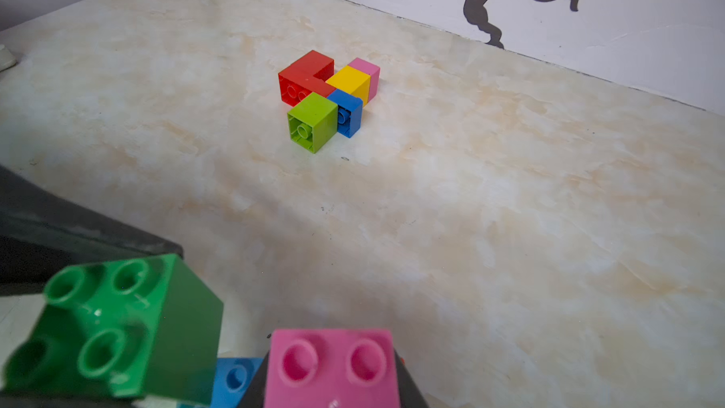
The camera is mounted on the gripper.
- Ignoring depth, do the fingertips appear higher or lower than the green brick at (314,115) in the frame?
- Lower
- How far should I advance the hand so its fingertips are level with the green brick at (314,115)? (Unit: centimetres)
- ~19.6 centimetres
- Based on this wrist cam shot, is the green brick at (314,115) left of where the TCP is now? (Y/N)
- Y
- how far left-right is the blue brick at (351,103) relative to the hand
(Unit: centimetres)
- Right by 1.6 centimetres
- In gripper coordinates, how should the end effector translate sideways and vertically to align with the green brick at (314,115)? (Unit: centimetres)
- Left by 1.9 centimetres, up by 4.9 centimetres
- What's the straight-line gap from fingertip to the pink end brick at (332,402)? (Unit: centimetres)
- ~3.4 centimetres
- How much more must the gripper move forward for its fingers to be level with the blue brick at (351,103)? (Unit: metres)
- ~0.212 metres
